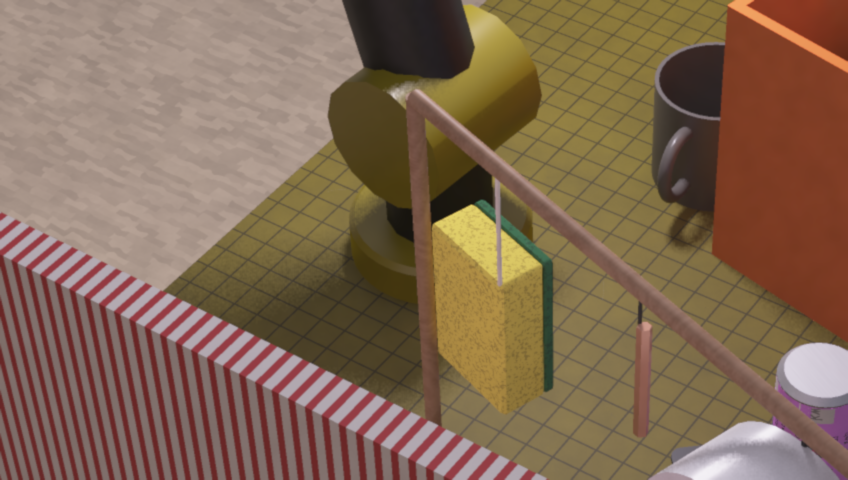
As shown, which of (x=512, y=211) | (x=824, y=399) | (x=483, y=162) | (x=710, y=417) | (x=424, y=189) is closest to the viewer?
(x=483, y=162)

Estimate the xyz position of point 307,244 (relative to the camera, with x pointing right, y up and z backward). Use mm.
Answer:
(-85, -3, -1570)

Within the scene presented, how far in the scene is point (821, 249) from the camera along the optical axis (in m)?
1.444

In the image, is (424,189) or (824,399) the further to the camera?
(824,399)

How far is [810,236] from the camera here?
1446 mm

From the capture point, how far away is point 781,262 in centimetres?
148.5

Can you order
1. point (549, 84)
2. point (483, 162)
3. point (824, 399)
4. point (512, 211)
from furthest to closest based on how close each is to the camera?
point (549, 84), point (512, 211), point (824, 399), point (483, 162)

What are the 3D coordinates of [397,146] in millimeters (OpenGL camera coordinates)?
(-18, 62, -1433)

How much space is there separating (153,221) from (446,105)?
117.3 centimetres

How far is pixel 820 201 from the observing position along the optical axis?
4.659 feet

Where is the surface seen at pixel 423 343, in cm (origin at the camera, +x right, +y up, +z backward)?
(0.0, -5.8, -120.5)

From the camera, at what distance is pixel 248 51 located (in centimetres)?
277.9

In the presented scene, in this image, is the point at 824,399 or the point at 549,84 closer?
the point at 824,399

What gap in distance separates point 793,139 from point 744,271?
144 mm

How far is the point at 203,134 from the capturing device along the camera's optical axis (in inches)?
104.58

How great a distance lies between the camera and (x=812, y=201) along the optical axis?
1.426 meters

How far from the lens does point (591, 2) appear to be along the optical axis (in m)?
1.776

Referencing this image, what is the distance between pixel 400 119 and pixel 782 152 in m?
0.255

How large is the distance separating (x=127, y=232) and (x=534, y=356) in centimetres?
143.9

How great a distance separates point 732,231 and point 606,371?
0.142 metres

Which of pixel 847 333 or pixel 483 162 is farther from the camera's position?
pixel 847 333

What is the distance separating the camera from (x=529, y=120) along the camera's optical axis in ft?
4.883

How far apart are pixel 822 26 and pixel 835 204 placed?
14.0 centimetres
